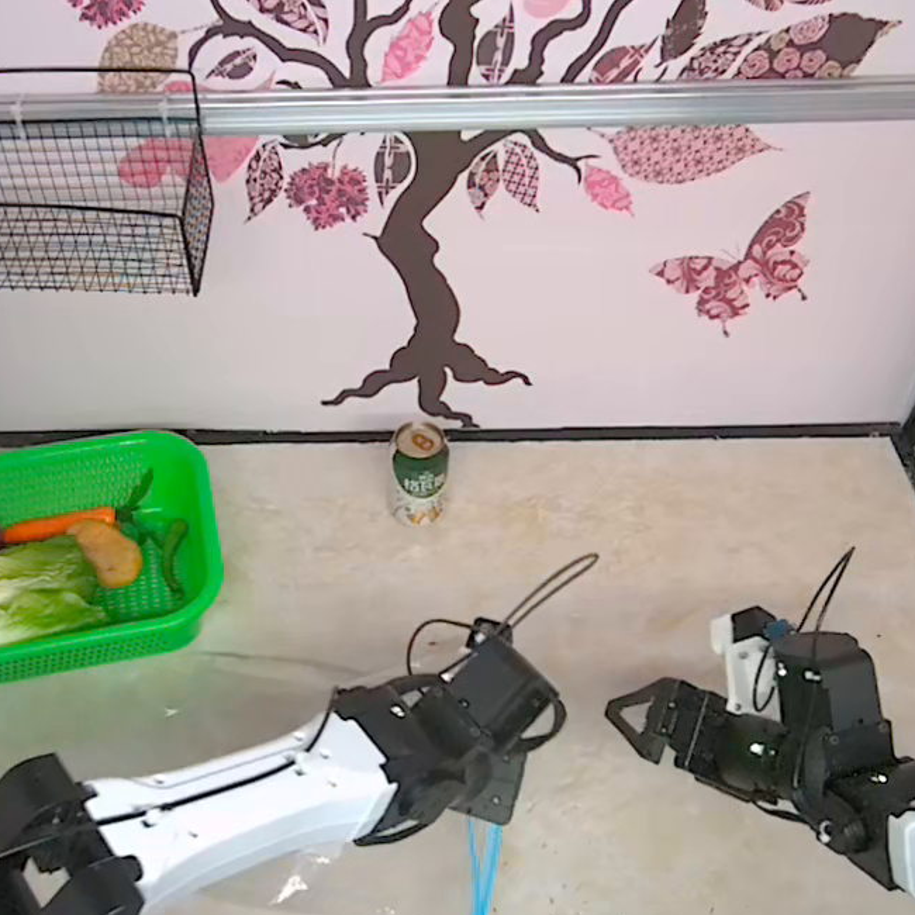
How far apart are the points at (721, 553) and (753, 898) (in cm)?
38.6
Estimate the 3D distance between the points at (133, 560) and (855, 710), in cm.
69.9
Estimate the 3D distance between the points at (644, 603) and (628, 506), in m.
0.136
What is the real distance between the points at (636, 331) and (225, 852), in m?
0.866
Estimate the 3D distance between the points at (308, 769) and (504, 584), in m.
0.573
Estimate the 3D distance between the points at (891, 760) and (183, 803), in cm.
48.7
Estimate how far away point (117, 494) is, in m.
1.144
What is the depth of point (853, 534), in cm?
114.5
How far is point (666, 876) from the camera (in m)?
0.901
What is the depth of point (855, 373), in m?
1.241
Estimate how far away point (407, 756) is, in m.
0.604
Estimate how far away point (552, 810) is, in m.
0.939
